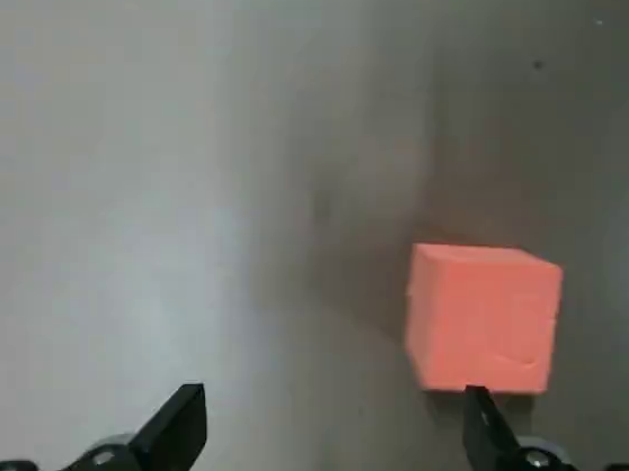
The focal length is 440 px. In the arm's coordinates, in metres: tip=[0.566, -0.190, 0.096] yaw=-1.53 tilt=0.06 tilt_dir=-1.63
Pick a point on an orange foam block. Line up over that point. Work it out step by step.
Orange foam block: at (485, 303)
Going straight down, the gripper lands at: (338, 313)
Error right in the image ≈ 0.067 m
Error up in the image ≈ 0.020 m
Image right, in the arm's axes = (cos(yaw), sin(yaw)) = (cos(-1.53), sin(-1.53)) = (0.041, -0.999)
Image up, in the arm's axes = (-sin(yaw), cos(yaw)) = (0.999, 0.041)
Move = error right × image right + error up × image up = 0.067 × (0.041, -0.999) + 0.020 × (0.999, 0.041) = (0.023, -0.066) m
New position = tip + move = (0.566, -0.190) + (0.023, -0.066) = (0.589, -0.256) m
Length of the move = √(0.023² + (-0.066)²) = 0.070 m
Lined up before the move (within 0.02 m)? 0.070 ≥ 0.02, so no
